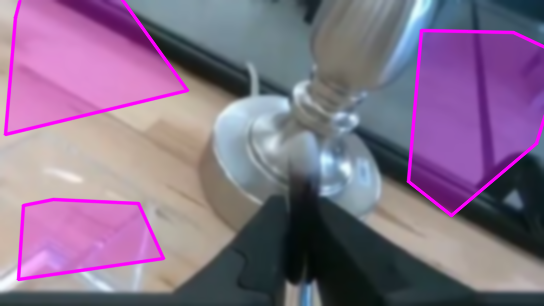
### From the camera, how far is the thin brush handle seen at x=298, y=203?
98 mm

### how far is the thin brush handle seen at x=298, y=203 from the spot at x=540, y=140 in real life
3004 mm

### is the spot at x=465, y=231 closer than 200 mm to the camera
Nope

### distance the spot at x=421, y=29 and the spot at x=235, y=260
173 mm

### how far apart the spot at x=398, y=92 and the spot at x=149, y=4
1552 mm

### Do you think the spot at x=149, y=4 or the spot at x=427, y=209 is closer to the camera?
The spot at x=427, y=209

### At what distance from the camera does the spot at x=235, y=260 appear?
69 mm

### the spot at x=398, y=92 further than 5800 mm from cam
Nope

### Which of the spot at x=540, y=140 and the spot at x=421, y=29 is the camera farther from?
The spot at x=540, y=140

